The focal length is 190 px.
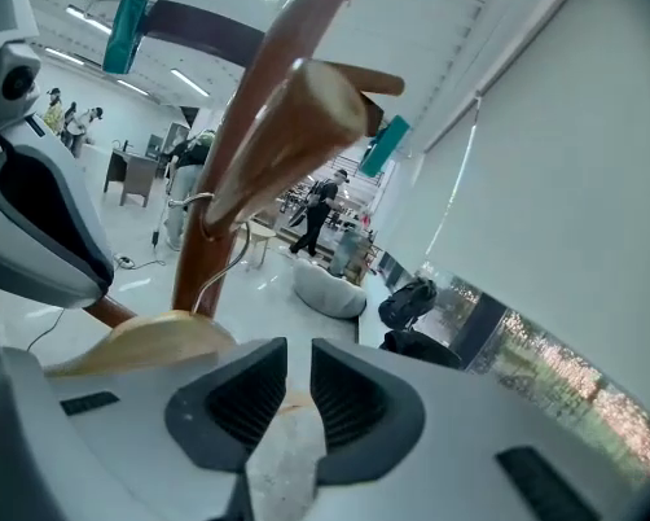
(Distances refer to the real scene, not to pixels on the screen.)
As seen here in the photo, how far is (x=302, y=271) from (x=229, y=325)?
0.93 m

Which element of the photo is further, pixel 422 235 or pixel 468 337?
pixel 422 235

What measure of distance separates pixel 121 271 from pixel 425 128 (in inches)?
160.42

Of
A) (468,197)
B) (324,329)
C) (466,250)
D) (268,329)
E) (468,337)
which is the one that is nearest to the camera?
(468,337)

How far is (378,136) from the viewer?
0.17 metres

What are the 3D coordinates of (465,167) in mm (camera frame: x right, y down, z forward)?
(1190, -732, 1368)

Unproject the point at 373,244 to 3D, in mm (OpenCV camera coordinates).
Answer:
(884, -287, 3535)

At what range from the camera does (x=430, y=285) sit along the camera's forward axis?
4.662 feet

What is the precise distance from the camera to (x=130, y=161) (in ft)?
5.62

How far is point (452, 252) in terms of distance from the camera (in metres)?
1.22

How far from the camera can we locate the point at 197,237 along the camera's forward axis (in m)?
0.10

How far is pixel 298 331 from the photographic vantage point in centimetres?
164.6

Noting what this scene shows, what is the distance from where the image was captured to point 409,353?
72.7 centimetres

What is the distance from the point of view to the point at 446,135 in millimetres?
2107

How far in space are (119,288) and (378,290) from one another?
8.092ft

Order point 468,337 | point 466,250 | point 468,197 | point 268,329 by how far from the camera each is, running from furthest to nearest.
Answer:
point 268,329 → point 468,197 → point 466,250 → point 468,337

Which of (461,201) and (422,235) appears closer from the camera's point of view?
(461,201)

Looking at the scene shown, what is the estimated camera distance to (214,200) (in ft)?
0.30

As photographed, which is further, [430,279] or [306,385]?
[430,279]

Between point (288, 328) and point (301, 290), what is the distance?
545mm

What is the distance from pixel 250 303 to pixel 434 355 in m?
1.51

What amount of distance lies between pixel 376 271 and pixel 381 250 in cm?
39.7

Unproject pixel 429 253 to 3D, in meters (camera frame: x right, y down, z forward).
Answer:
(0.871, -0.049, 1.568)
